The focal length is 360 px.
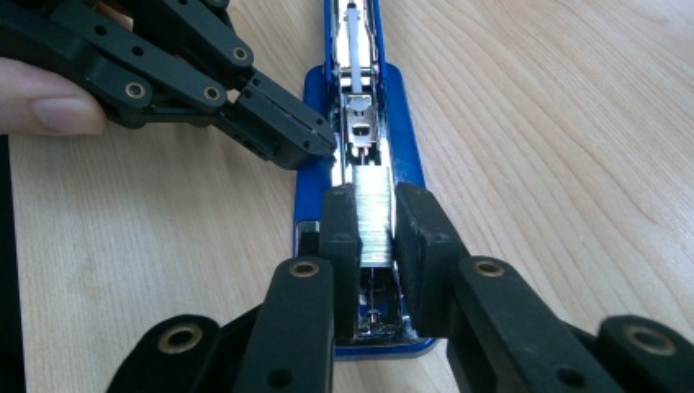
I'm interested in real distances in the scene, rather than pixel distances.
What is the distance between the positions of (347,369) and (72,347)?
0.106 meters

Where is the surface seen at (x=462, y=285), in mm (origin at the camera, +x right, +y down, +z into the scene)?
(22, 17, 66)

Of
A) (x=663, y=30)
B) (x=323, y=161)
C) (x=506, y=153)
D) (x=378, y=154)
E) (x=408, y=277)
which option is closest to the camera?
(x=408, y=277)

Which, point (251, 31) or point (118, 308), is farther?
point (251, 31)

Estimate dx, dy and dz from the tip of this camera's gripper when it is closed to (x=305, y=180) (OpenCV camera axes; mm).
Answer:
(-26, -13, 37)

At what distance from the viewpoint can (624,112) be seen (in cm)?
17.9

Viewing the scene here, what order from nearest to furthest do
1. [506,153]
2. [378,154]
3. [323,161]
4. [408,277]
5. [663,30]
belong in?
[408,277]
[378,154]
[323,161]
[506,153]
[663,30]

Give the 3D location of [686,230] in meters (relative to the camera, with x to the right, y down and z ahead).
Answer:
(0.148, 0.015, 0.154)

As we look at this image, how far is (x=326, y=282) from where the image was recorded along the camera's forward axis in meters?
0.065

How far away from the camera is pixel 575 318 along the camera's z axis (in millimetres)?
139

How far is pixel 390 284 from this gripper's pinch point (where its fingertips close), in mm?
21

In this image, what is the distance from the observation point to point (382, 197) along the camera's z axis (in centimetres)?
9.8

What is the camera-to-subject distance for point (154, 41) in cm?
12.8

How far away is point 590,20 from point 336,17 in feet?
0.505

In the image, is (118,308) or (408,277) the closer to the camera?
(408,277)

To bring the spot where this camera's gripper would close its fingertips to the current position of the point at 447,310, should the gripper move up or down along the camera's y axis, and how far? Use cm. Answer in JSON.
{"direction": "down", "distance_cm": 1.7}

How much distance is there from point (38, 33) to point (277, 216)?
97 millimetres

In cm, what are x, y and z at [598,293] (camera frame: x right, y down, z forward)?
(10.2, 4.0, 14.3)

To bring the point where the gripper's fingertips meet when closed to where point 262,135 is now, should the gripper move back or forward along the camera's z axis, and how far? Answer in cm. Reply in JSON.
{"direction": "forward", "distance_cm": 1.8}

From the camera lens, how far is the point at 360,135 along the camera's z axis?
0.131 metres

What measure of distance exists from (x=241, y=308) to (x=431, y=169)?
0.103 m

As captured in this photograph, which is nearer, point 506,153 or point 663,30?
point 506,153

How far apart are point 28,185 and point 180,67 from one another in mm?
114

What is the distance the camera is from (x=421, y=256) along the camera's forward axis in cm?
7.3

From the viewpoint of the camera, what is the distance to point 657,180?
6.43 inches

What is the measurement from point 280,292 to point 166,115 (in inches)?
3.27

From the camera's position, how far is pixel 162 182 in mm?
164
